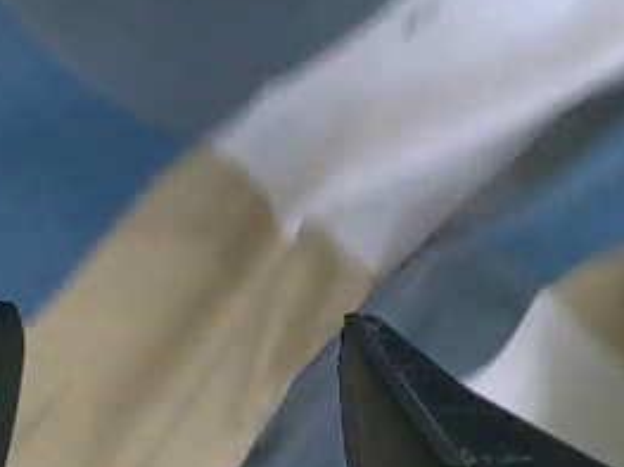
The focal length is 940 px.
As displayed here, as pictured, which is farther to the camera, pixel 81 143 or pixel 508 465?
pixel 81 143

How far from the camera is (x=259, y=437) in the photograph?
0.293 meters

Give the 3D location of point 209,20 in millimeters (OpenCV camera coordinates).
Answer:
(-25, -51, 222)

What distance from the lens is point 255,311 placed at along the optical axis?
0.271 m

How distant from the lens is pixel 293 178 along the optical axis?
252 mm

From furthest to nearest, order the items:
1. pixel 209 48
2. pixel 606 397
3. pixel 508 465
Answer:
pixel 606 397
pixel 209 48
pixel 508 465

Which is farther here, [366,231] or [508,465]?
[366,231]

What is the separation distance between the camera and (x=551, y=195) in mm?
271

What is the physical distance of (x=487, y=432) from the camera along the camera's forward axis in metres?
0.095

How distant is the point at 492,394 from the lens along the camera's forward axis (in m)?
0.302

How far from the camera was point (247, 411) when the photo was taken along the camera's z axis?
28.7cm

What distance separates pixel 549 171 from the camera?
26.7cm

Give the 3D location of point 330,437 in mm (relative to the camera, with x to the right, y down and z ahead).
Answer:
(5, 64, 296)

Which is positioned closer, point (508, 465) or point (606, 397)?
point (508, 465)

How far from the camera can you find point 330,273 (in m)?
0.271

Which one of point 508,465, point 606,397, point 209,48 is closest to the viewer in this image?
point 508,465

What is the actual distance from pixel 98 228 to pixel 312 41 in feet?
0.245

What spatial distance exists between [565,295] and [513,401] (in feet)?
0.127

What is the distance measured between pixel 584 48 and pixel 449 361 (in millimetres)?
102

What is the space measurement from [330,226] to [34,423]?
0.347 ft

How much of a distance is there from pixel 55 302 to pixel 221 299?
0.154ft

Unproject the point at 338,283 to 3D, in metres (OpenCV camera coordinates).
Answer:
(0.007, 0.014, 0.273)
